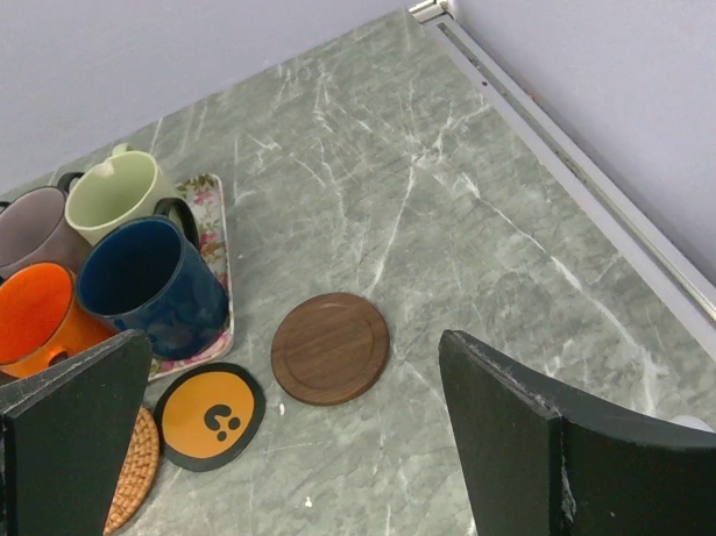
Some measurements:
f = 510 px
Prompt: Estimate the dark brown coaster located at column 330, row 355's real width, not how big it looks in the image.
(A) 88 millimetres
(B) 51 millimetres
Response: (A)

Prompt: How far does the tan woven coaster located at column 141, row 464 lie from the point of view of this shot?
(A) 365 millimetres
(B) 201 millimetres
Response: (A)

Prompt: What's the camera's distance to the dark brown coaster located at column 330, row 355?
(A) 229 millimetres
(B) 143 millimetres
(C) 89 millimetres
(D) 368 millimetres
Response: (D)

